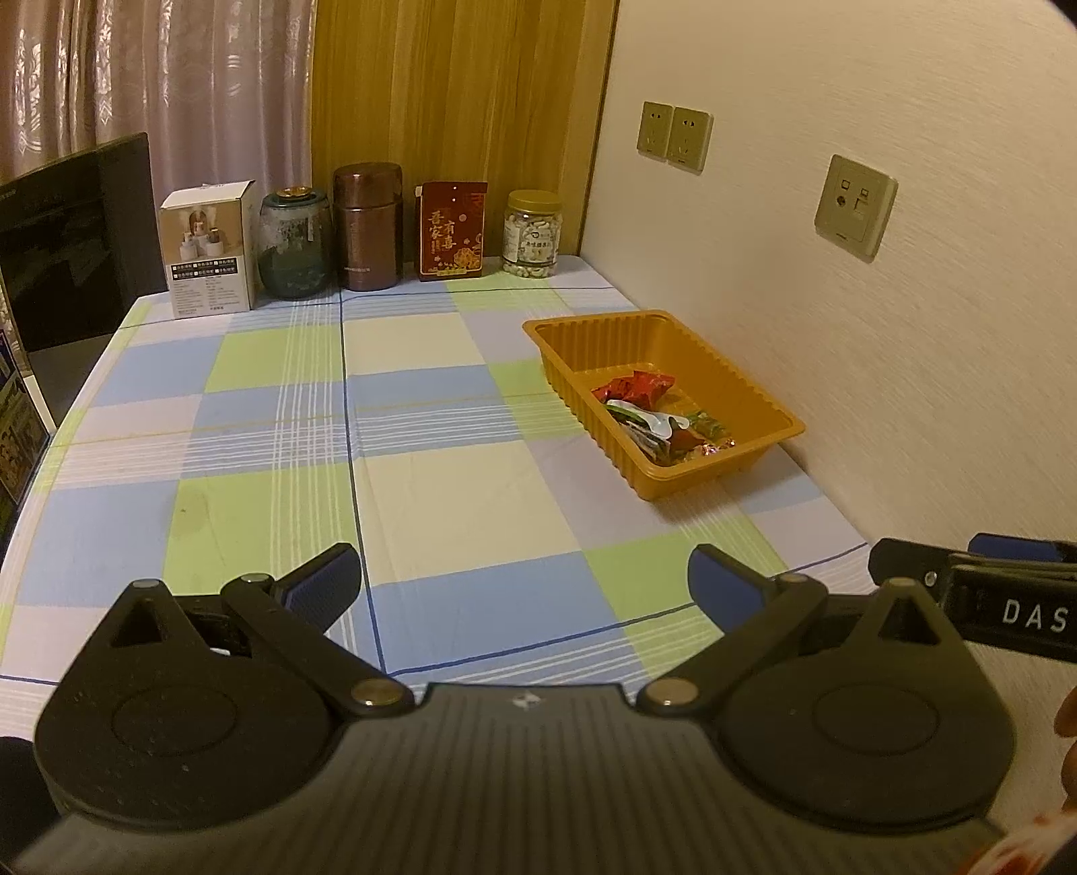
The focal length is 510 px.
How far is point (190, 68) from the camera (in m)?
0.99
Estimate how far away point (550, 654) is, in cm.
33.0
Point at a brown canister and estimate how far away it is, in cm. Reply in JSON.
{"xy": [368, 192], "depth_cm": 67.4}
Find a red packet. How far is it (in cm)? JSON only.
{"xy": [450, 211], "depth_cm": 73.7}
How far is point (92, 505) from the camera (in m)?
0.36
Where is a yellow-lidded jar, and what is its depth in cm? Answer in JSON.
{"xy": [532, 214], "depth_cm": 78.8}
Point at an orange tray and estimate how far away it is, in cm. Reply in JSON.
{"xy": [585, 351], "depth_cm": 61.4}
